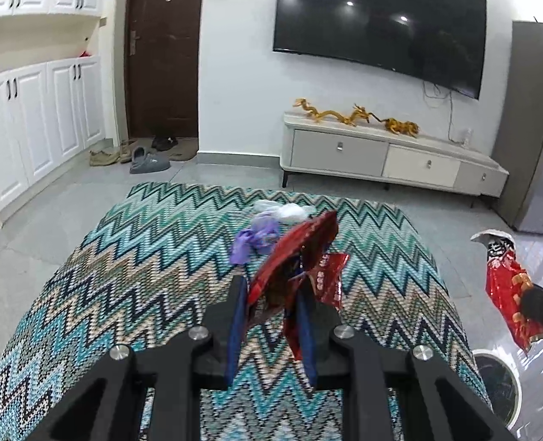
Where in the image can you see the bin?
(497, 388)

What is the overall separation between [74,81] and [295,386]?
2.399 metres

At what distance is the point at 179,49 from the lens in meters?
1.870

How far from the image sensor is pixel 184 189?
527 mm

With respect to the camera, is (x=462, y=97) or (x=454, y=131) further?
(x=454, y=131)

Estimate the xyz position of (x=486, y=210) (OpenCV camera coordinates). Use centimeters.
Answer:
(181.1, -7.5, 166.5)

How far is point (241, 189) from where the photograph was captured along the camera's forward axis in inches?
21.17

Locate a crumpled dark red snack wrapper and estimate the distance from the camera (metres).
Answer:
[297, 255], 0.105 metres

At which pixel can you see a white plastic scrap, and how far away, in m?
(284, 210), 0.432 m

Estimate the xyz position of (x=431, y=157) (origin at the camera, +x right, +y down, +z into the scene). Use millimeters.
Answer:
(1054, -408, 1460)

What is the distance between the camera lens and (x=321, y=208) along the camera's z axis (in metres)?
0.497

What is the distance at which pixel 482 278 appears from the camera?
3.300ft

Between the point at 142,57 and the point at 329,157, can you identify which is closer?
the point at 329,157

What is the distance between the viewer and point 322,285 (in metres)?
0.124

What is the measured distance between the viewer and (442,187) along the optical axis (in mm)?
1571

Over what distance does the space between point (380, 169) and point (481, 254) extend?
840 millimetres

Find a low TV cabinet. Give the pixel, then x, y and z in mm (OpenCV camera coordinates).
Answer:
[382,157], at (684, -385, 1483)

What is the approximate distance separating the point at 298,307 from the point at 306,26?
166.8cm

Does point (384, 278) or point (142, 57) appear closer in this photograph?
point (384, 278)

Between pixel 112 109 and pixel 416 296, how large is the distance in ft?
8.588

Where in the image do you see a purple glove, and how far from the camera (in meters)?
(254, 238), 0.363 meters

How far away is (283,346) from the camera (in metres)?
0.258

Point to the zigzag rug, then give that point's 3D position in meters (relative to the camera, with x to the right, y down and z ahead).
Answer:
(147,268), at (-0.173, 0.068, 0.334)
